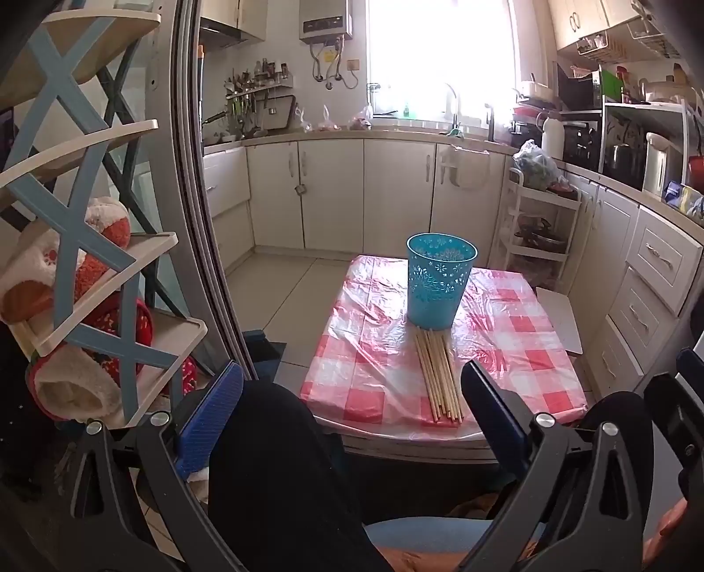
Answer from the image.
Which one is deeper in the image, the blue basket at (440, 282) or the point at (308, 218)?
point at (308, 218)
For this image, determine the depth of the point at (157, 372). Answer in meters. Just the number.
0.306
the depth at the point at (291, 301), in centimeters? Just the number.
134.1
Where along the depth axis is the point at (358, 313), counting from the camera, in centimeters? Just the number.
56.1
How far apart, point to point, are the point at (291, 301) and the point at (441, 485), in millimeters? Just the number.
1058
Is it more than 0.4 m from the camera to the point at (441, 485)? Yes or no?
Yes
